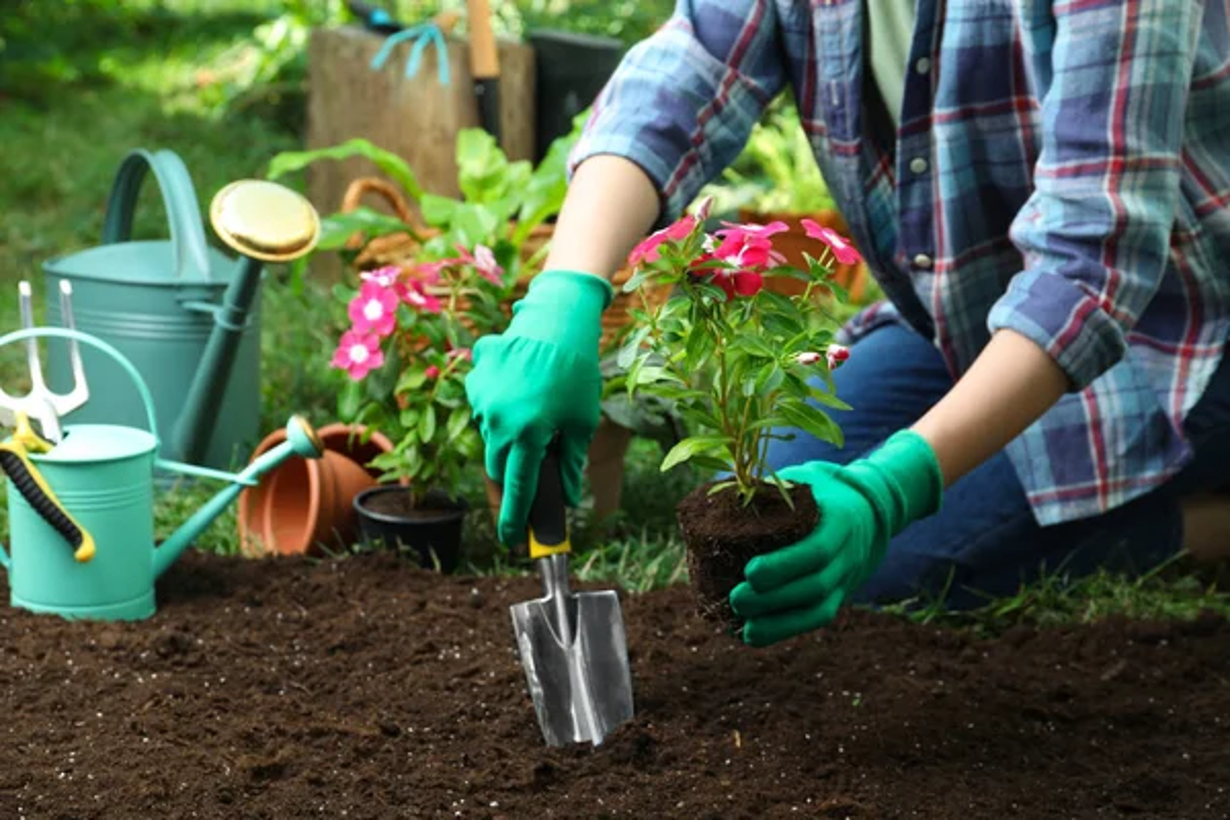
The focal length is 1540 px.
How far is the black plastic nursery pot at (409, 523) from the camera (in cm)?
252.0
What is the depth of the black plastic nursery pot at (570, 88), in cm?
432.8
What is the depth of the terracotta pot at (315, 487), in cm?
266.4
